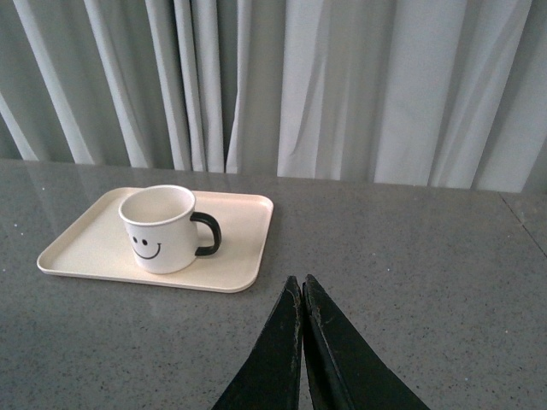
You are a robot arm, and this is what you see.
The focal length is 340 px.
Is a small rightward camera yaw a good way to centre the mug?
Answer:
No
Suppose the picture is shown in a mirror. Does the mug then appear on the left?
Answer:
No
